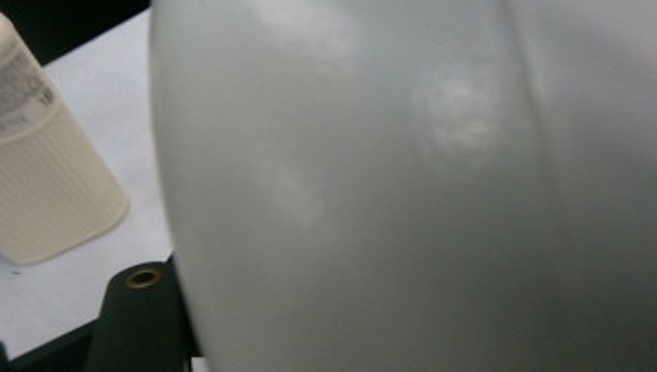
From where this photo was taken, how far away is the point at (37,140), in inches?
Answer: 9.5 in, roughly.
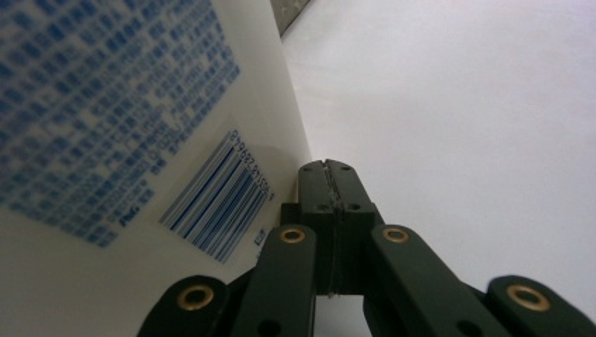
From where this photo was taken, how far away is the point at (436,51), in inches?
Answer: 6.7 in, roughly.
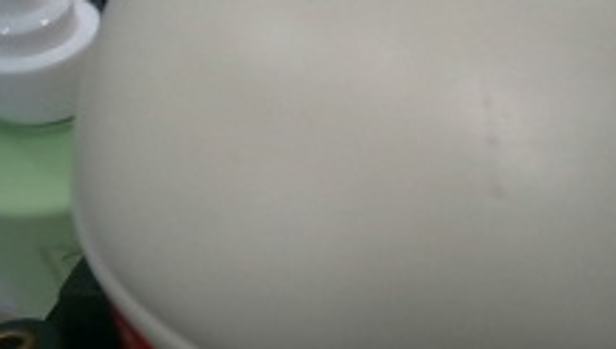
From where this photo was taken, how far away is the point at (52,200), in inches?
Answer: 6.0 in, roughly.
